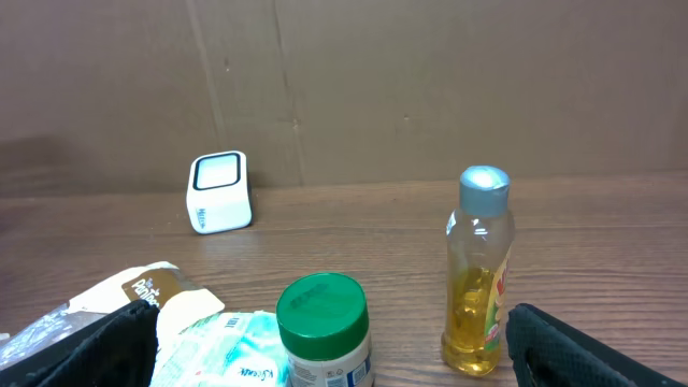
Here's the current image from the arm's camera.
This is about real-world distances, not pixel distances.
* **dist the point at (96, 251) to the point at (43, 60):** 39.5 cm
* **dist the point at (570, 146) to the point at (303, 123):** 43.7 cm
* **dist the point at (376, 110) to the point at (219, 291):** 36.5 cm
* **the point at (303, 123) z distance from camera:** 60.5 cm
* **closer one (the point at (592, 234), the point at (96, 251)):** The point at (592, 234)
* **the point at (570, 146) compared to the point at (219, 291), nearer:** The point at (219, 291)
